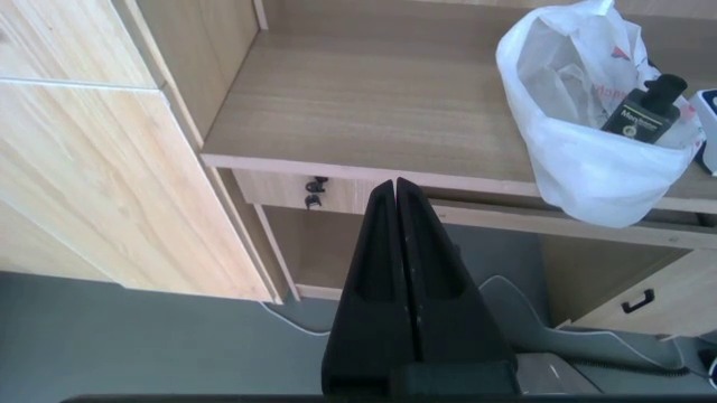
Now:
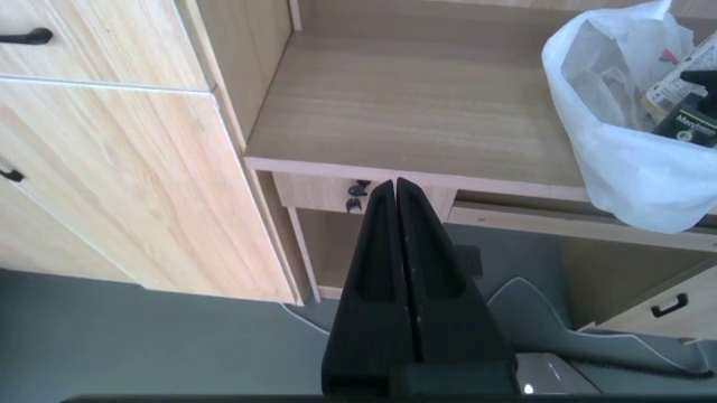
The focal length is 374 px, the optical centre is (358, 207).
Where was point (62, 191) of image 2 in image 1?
[29, 190]
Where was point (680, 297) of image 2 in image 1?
[647, 292]
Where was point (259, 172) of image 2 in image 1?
[219, 169]
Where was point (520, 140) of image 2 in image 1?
[475, 136]
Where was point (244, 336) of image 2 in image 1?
[223, 334]
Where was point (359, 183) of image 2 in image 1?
[316, 179]
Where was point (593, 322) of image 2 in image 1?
[569, 320]
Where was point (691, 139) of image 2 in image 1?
[636, 134]
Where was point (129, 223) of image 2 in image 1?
[99, 221]
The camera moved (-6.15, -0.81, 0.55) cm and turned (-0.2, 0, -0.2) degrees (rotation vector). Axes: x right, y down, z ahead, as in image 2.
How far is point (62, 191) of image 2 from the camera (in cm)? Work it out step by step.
Same point in image 1: (29, 190)
Lens distortion: small
Corrected for the turn = (29, 190) rotated by (0.2, 0, 0.2) degrees = (29, 188)
Disparity in x = 29 − 62 = -33 px
Pixels from centre = 29 − 358 = -329 px
Depth = (focal length × move right − pixels from centre × move ahead) / disparity = (374 × (-6.15) − (-329) × 0.55) / (-33) = (-2300.1 − (-180.95)) / (-33) = -2119.15 / (-33) = 64.2 cm
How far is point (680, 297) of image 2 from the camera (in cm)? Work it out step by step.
Same point in image 1: (647, 292)
Lens distortion: small
Corrected for the turn = (647, 292) rotated by (0.2, 0, 0.2) degrees = (646, 292)
Disparity in x = 646 − 680 = -34 px
Pixels from centre = 646 − 358 = 288 px
Depth = (focal length × move right − pixels from centre × move ahead) / disparity = (374 × (-6.15) − 288 × 0.55) / (-34) = (-2300.1 − 158.4) / (-34) = -2458.5 / (-34) = 72.3 cm
